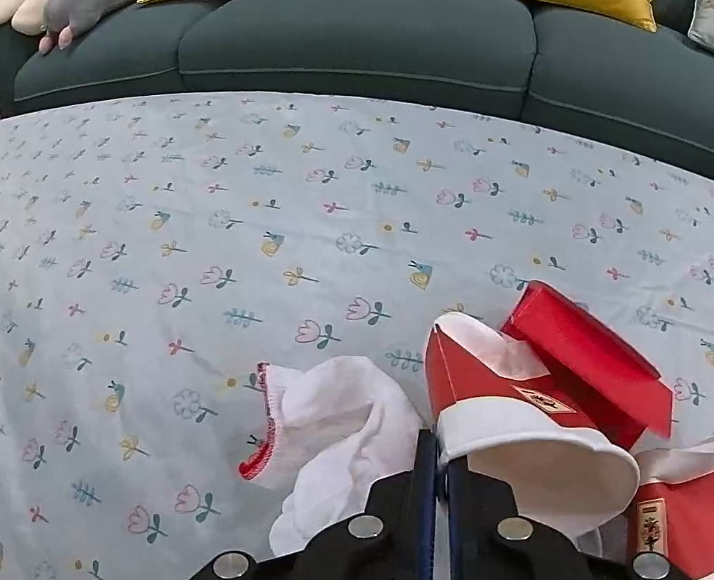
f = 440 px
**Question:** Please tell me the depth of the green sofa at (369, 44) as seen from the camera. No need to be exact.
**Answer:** About 69 centimetres.

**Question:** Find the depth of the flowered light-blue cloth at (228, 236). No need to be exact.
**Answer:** About 28 centimetres.

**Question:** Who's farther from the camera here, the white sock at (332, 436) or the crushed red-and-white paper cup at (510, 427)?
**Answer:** The white sock.

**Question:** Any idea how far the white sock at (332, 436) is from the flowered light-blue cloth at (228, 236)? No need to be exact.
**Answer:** About 17 centimetres.

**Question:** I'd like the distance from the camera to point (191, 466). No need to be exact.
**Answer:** About 19 centimetres.

